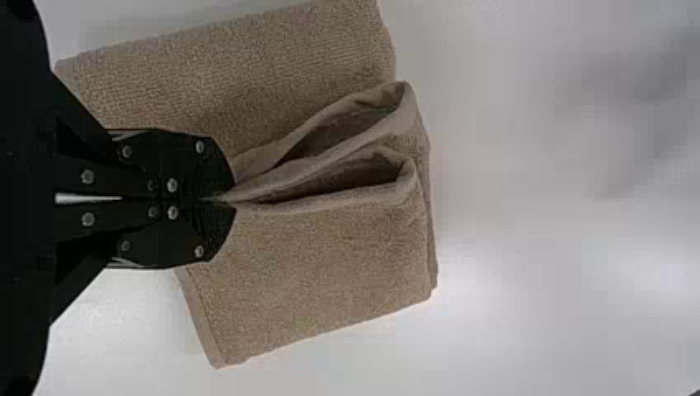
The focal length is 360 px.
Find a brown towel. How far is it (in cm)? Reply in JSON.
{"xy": [324, 263], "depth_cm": 25.1}
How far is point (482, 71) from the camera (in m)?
0.258
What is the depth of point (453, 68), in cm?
25.2
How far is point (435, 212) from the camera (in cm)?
29.6
